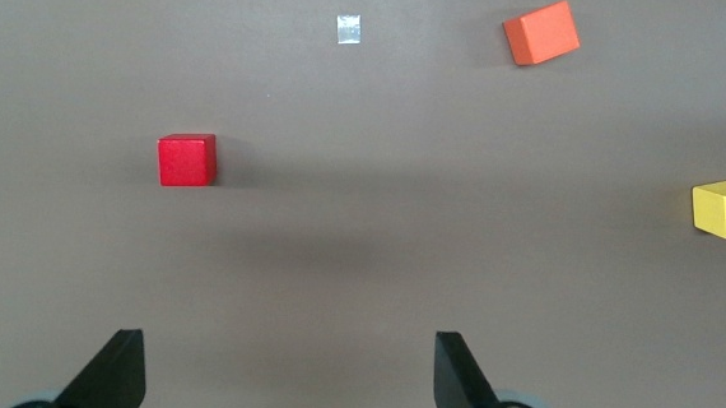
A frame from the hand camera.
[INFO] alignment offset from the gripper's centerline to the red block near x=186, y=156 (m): left by 0.130, up by 0.032
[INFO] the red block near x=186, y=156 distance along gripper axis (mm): 346
